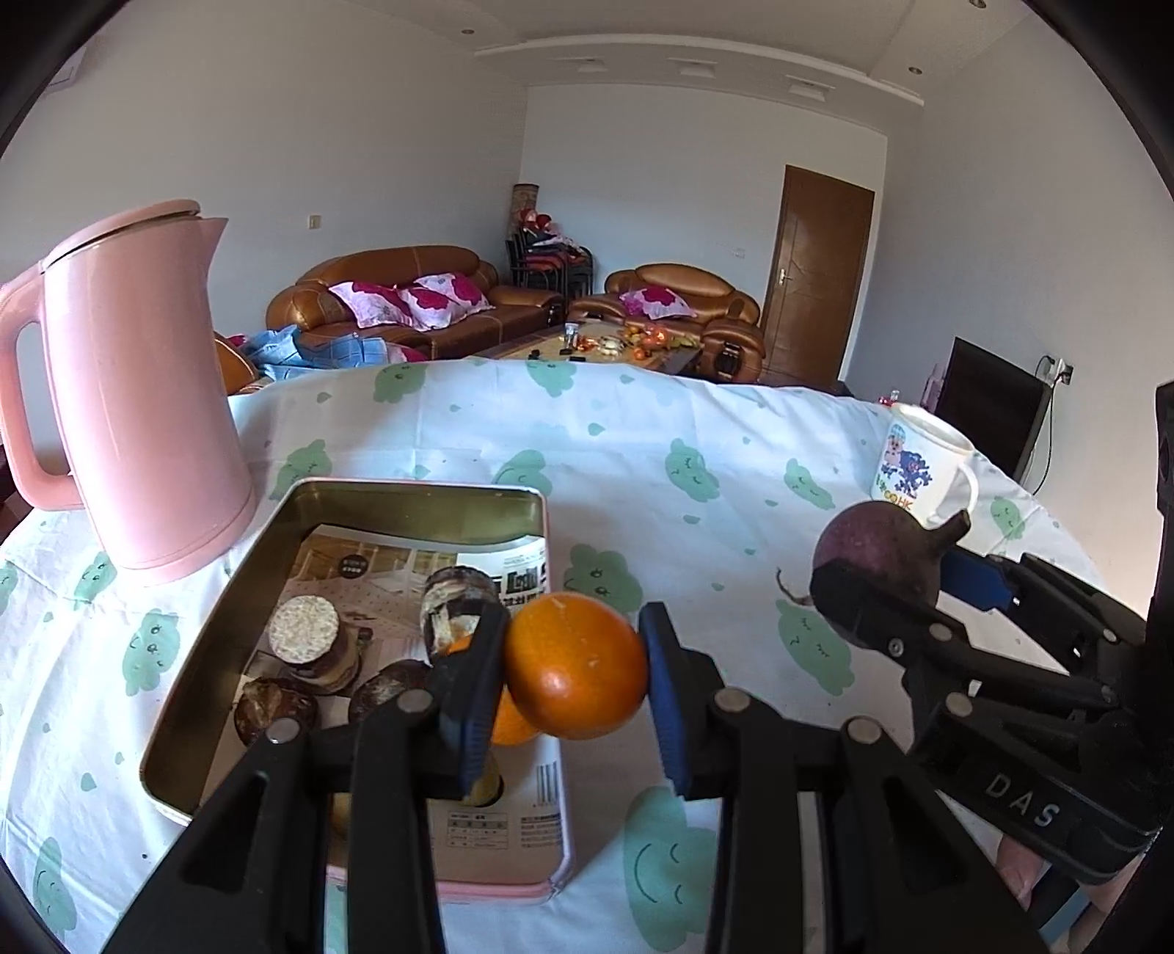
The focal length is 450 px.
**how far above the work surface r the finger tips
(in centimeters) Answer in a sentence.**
The tool tip's height over the work surface is 7.7 centimeters.

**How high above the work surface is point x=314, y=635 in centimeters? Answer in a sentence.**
Measured up from the work surface, point x=314, y=635 is at 3.4 centimeters.

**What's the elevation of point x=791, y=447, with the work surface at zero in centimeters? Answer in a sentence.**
Measured up from the work surface, point x=791, y=447 is at 2.3 centimeters.

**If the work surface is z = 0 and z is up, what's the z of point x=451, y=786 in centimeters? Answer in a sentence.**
Relative to the work surface, the height of point x=451, y=786 is 9.9 centimeters.

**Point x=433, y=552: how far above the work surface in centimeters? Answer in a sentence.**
Measured up from the work surface, point x=433, y=552 is at 0.0 centimeters.

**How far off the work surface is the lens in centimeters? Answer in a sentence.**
The camera is 17.8 centimeters above the work surface.

